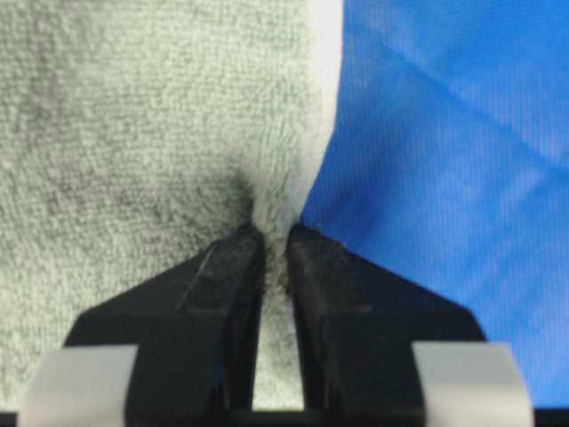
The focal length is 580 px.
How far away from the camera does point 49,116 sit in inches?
5.25

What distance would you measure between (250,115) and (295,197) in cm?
2.2

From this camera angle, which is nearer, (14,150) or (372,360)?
(372,360)

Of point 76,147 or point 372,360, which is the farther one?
point 76,147

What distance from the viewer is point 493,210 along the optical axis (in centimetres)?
16.0

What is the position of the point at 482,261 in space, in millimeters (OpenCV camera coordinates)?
(57, 11, 163)

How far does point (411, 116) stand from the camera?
5.73 inches

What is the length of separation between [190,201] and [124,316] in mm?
56

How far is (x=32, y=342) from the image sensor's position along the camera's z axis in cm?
14.2

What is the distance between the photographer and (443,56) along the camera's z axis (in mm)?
144

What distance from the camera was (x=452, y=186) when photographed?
6.12 inches

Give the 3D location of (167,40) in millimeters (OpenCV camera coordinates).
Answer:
(-26, -42, 133)

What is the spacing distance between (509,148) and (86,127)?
110 mm

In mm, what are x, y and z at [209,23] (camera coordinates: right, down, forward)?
(-16, -46, 133)

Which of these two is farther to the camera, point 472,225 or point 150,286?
point 472,225

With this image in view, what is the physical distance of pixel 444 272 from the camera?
162 millimetres

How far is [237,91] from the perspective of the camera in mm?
136

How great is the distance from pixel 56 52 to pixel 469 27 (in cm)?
10.2

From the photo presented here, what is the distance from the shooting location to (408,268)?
6.06 inches

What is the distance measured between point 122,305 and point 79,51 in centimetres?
6.9
